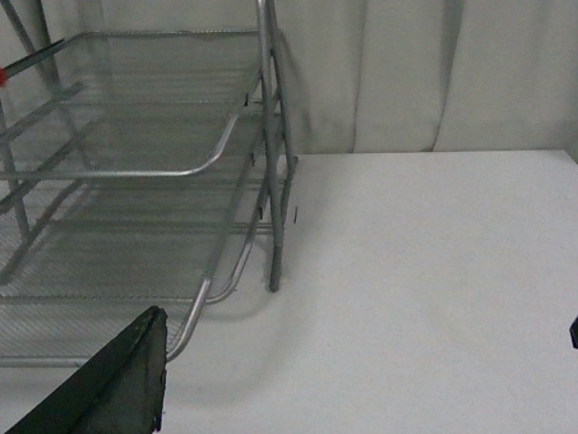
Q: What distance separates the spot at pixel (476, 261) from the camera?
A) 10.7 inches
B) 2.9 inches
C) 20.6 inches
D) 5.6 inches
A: C
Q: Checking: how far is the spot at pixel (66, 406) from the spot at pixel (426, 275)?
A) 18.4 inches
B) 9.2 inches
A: A
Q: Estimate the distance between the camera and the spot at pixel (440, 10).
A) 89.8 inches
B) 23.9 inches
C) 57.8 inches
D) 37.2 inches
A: B
